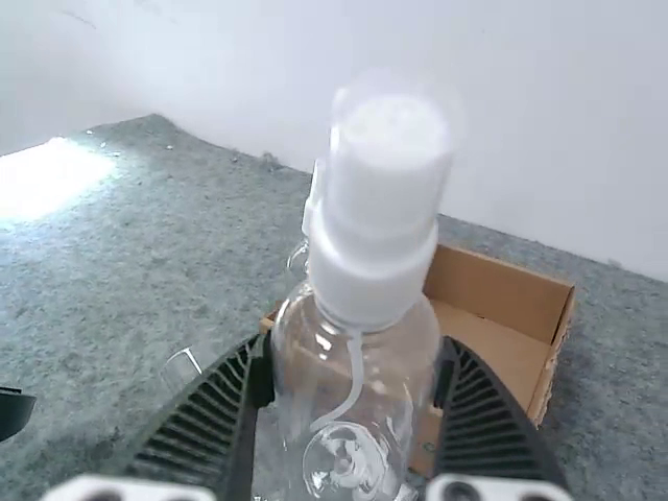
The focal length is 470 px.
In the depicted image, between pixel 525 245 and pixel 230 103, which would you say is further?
pixel 230 103

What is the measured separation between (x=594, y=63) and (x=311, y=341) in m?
0.434

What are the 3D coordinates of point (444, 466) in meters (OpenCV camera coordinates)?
(0.018, 0.039, 0.085)

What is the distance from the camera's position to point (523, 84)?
46.1cm

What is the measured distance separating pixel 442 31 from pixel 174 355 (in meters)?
0.397

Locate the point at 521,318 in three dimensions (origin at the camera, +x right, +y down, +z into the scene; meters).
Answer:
(0.132, 0.050, 0.350)

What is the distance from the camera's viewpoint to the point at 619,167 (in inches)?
17.52

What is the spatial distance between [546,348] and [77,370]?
32.6 cm

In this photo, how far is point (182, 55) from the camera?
69.1 cm

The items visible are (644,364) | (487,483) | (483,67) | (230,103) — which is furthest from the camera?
(230,103)

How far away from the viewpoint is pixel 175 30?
67.3 centimetres

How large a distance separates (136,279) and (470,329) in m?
0.279

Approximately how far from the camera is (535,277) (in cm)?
33.1

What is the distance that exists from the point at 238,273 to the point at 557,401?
270 millimetres

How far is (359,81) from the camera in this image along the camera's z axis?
0.541m

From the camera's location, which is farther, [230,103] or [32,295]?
[230,103]

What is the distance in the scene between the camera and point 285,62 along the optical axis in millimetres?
601

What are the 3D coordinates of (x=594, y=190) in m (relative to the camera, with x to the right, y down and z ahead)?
(0.246, -0.060, 0.463)

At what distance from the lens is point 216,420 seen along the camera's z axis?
94 millimetres

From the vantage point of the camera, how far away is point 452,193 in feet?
1.829

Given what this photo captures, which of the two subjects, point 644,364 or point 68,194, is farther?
point 68,194

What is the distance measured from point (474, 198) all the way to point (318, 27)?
0.269m

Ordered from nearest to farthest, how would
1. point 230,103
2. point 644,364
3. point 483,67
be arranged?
point 644,364
point 483,67
point 230,103
